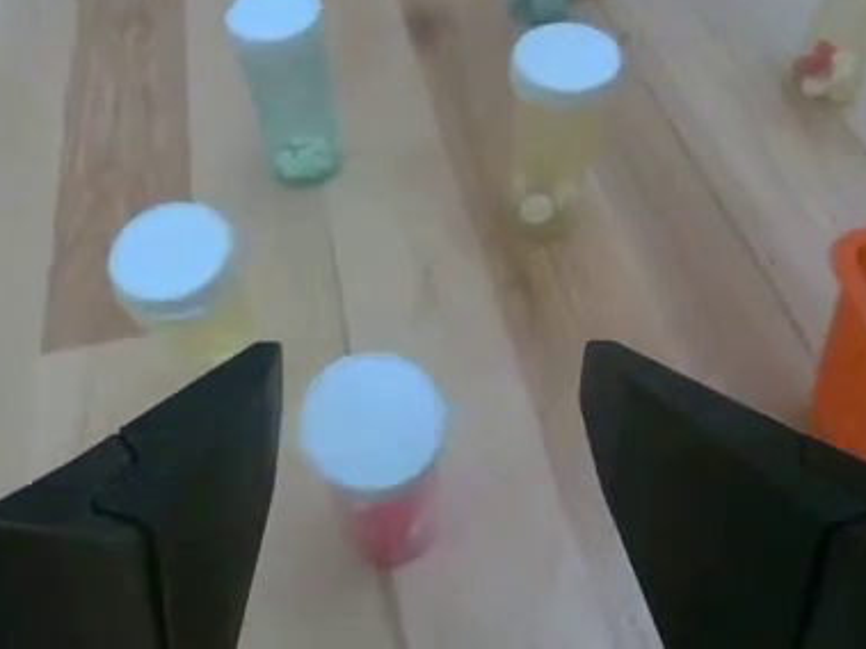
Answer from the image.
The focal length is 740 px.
sideways offset the pink bottle at [373, 455] vs gripper
From here, 9mm to the left.
As the gripper's camera sees it, which way, up or down, to aim at the pink bottle at [373, 455]?
It's down.
Estimate the distance from the camera to the pink bottle at [373, 455].
Estimated at 127mm.
